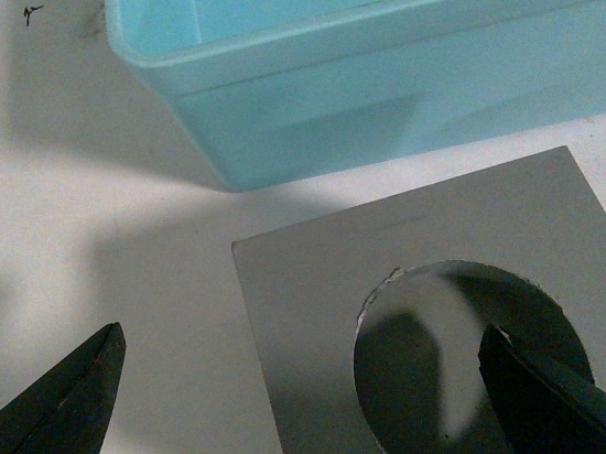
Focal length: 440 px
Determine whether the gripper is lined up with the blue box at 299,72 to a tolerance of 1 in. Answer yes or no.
No
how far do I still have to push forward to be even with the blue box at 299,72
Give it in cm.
4.5 cm
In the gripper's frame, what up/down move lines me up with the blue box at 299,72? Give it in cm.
Up 4.9 cm
